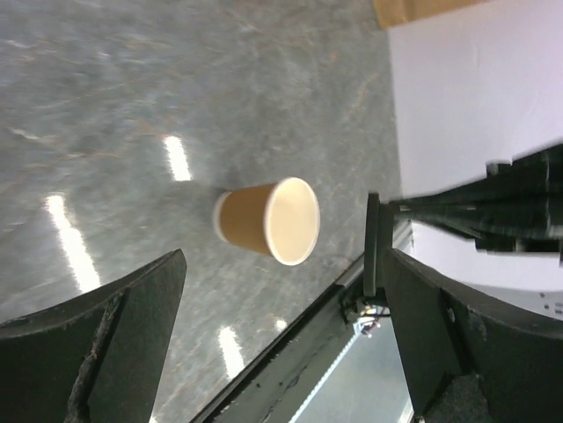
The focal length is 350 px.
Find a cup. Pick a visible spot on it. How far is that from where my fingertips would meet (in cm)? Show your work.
Where the fingertips would meet: pixel (282, 256), depth ≈ 14.9 cm
Cup: pixel (247, 218), depth ≈ 34.1 cm
Forward = object depth - fingertip depth = 34.1 - 14.9 = 19.2 cm
Right of the fingertips ≈ -3.7 cm
Down from the fingertips ≈ -1.3 cm
Distance = sqrt(forward^2 + right^2 + down^2) = sqrt(19.2^2 + (-3.7)^2 + (-1.3)^2) = 19.6 cm
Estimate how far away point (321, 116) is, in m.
0.553
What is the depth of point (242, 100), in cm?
41.4
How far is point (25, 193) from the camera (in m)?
0.246
